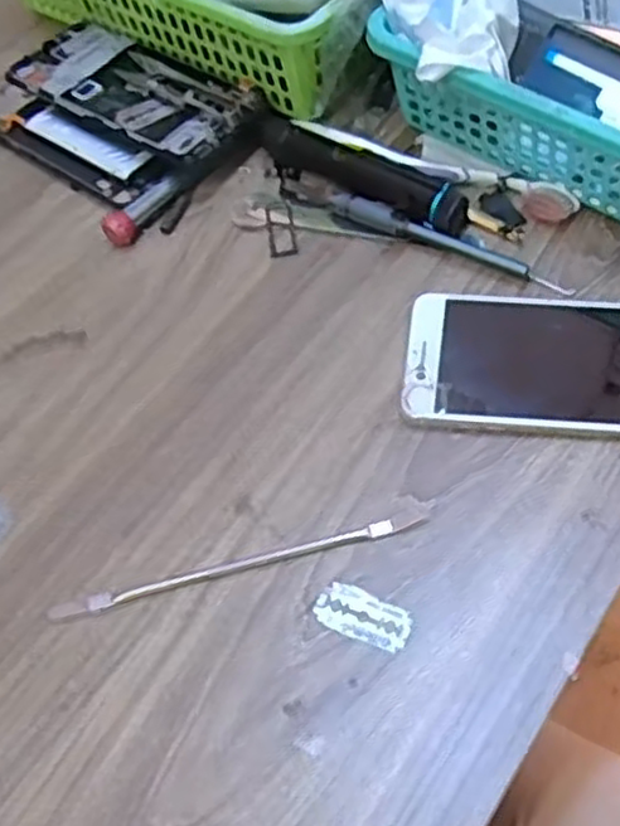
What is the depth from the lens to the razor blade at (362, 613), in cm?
36.3
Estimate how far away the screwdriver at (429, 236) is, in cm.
45.8
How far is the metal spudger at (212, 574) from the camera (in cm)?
37.6
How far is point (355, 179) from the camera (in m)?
0.469
